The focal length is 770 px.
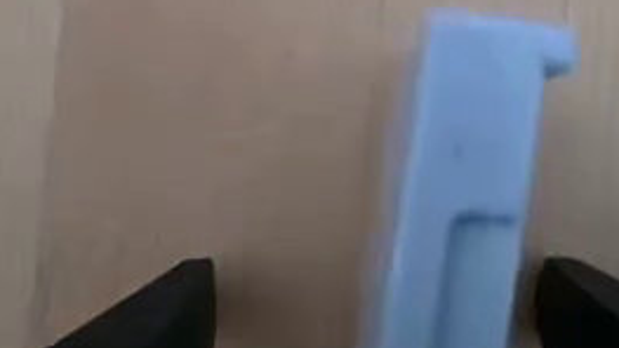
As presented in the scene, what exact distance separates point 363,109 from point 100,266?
0.044m

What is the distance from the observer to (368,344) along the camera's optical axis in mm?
99

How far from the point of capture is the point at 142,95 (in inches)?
4.27

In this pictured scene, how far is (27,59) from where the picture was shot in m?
0.109

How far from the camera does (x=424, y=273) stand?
8.2cm

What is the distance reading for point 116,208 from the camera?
0.109m

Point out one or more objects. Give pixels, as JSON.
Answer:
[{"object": "lavender block", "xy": [460, 285]}]

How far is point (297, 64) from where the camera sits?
10.8cm

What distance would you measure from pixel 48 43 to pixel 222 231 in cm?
3.7

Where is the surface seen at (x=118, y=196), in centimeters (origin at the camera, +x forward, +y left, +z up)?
(10.9, 2.7, -0.3)

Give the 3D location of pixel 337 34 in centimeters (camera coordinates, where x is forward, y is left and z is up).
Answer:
(10.8, -0.4, 2.0)

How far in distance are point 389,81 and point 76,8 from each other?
4.6 cm

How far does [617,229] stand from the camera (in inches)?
4.19

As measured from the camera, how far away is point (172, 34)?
10.8 cm
